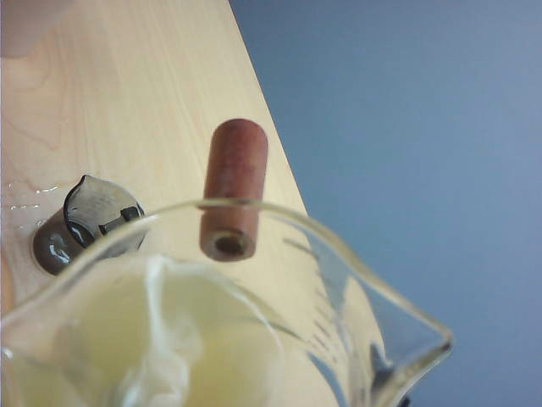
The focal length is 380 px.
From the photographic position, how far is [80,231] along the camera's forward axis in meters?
0.309

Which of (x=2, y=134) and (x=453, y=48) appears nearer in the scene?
(x=2, y=134)

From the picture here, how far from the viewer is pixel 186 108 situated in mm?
497

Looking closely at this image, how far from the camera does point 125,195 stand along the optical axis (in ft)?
0.982

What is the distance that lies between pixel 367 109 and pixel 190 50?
23.35 inches

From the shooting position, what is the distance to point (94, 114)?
14.94 inches

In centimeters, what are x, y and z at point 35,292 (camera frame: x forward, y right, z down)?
(27.3, -17.0, 6.3)

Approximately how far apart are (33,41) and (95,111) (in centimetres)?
7.6

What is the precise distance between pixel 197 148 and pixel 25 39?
20.6cm

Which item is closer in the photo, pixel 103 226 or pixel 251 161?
pixel 251 161

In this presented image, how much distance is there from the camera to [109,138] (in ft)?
1.252

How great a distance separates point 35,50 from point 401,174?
2.730 ft

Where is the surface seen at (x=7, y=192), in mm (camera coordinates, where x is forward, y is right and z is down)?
(288, -200, -8)

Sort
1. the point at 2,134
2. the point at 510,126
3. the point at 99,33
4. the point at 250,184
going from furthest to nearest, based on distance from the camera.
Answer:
1. the point at 510,126
2. the point at 99,33
3. the point at 2,134
4. the point at 250,184

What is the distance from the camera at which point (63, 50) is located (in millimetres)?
383

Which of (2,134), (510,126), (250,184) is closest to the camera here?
(250,184)

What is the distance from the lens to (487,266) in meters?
0.896

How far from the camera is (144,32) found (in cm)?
49.3

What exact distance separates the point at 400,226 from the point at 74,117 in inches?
32.99

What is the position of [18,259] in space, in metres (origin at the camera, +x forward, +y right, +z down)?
(0.275, -0.183, 0.040)

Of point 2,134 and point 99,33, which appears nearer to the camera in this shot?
point 2,134

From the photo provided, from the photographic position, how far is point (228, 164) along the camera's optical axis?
10.7 centimetres

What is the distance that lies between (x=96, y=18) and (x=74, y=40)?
0.055 meters
